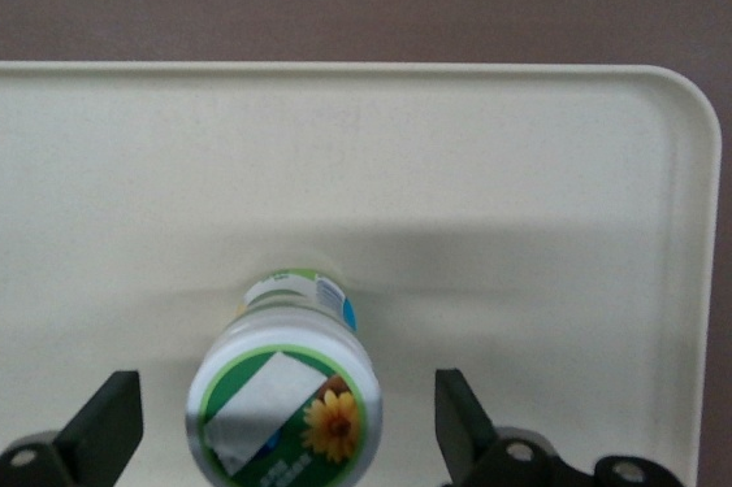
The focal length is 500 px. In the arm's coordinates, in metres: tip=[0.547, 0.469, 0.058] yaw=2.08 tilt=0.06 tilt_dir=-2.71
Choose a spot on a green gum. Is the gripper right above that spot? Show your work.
Green gum: at (285, 420)
Going straight down, the gripper lands at: (290, 373)
Error right in the picture: about 0.000 m
Error up in the picture: about -0.001 m
Picture right, in the arm's axes = (cos(yaw), sin(yaw)) = (cos(2.08), sin(2.08)) = (-0.487, 0.873)
Picture up, in the arm's axes = (-sin(yaw), cos(yaw)) = (-0.873, -0.487)
Move = error right * picture right + error up * picture up = 0.000 * (-0.487, 0.873) + (-0.001) * (-0.873, -0.487) = (0.001, 0.000) m
Goal = tip + move = (0.547, 0.469) + (0.001, 0.000) = (0.548, 0.469) m
Distance to move = sqrt(0.001^2 + 0.000^2) = 0.001 m
Lined up (within 0.02 m)? 0.001 < 0.02, so yes
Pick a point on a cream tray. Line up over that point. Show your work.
Cream tray: at (290, 177)
Going straight down, the gripper lands at: (290, 373)
Error right in the picture: about -0.002 m
Error up in the picture: about 0.060 m
Picture right, in the arm's axes = (cos(yaw), sin(yaw)) = (cos(2.08), sin(2.08)) = (-0.487, 0.873)
Picture up, in the arm's axes = (-sin(yaw), cos(yaw)) = (-0.873, -0.487)
Move = error right * picture right + error up * picture up = -0.002 * (-0.487, 0.873) + 0.060 * (-0.873, -0.487) = (-0.051, -0.031) m
Goal = tip + move = (0.547, 0.469) + (-0.051, -0.031) = (0.496, 0.438) m
Distance to move = sqrt((-0.051)^2 + (-0.031)^2) = 0.060 m
Lined up before the move (within 0.02 m)? 0.060 >= 0.02, so no
